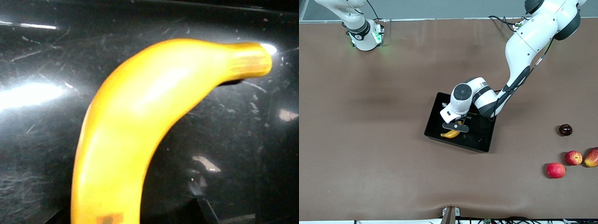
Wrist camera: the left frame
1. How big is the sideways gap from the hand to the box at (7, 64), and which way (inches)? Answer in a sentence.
Measured sideways from the fingers, the position of the box at (7, 64) is 2.8 in to the left.
